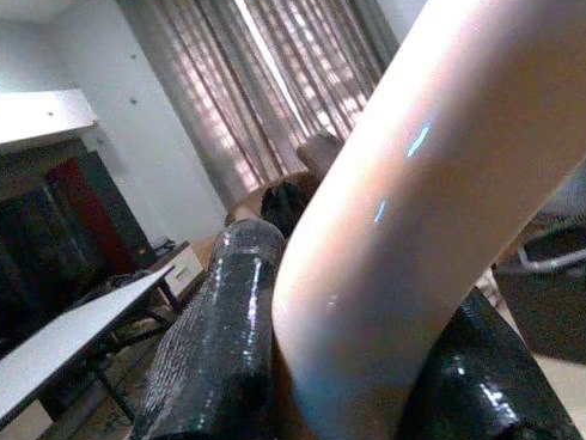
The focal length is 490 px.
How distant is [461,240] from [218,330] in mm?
31

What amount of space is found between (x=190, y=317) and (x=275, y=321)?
0.012 m

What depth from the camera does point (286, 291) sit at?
0.205ft

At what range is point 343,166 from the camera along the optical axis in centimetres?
6.0

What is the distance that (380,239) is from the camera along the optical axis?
5.6 centimetres

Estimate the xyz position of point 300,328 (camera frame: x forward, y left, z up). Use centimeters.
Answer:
(6.1, -0.1, -1.4)

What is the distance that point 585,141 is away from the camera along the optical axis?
61 millimetres

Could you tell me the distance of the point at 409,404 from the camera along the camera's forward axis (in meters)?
0.064

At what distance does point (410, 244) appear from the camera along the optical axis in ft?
0.183

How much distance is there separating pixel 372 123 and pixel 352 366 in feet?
0.100

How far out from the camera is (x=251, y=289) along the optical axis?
68 millimetres

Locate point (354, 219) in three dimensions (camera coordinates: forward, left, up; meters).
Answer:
(0.057, -0.007, 0.000)

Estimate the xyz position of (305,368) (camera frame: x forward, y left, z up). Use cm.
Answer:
(6.2, -0.2, -1.9)

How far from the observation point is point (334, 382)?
61 millimetres

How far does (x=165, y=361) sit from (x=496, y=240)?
43 millimetres

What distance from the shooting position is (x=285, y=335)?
0.062m

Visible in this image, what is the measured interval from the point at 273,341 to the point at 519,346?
0.033 metres
